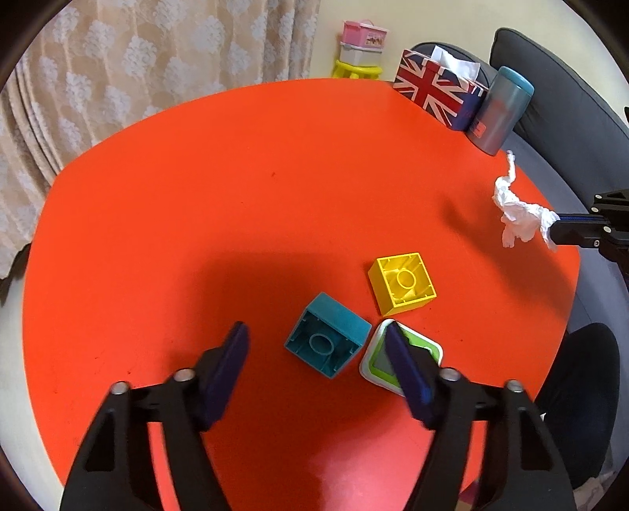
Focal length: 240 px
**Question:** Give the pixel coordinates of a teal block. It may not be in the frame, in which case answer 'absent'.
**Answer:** [328, 340]

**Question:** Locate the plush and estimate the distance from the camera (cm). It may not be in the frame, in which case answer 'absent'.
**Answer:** absent

